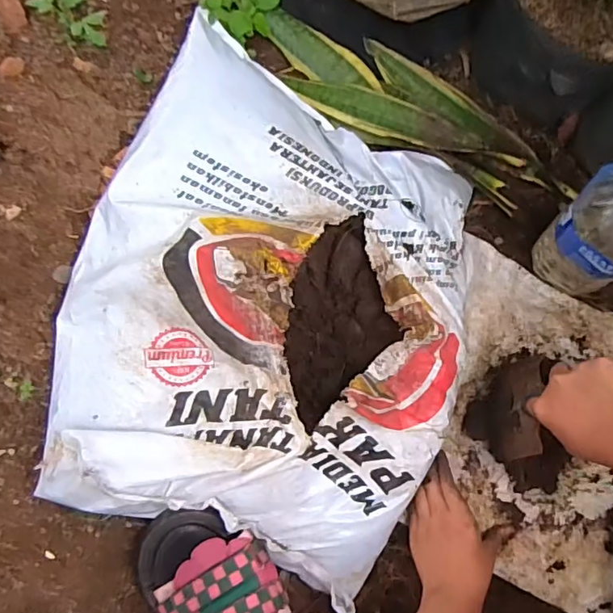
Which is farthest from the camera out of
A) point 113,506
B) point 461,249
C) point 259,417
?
point 461,249

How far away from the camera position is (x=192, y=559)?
0.507 metres

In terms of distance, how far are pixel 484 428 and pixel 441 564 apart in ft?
0.499

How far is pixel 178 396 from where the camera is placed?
0.502 metres

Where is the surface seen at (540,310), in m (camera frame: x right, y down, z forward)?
(0.263, 0.006, 0.582)

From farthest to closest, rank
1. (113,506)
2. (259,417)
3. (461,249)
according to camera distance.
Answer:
(461,249)
(259,417)
(113,506)

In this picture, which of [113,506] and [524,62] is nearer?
[113,506]

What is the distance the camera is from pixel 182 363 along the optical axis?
505 mm

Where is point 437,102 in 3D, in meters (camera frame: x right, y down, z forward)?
(0.154, -0.231, 0.638)

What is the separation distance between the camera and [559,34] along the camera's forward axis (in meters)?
0.494

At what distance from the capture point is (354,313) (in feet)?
1.783

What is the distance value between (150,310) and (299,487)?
0.701 feet

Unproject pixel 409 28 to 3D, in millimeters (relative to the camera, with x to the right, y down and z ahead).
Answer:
(120, -309, 637)

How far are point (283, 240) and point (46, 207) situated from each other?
214mm

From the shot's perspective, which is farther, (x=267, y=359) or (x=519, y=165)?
(x=519, y=165)

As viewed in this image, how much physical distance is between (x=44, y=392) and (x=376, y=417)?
0.304 m

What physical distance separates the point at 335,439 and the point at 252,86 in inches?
13.87

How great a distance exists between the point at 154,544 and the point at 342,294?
0.304 meters

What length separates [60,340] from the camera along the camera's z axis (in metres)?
0.505

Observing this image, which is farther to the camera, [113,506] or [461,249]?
[461,249]

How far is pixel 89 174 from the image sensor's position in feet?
1.798

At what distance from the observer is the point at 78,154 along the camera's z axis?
1.767ft

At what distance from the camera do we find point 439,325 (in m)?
0.507
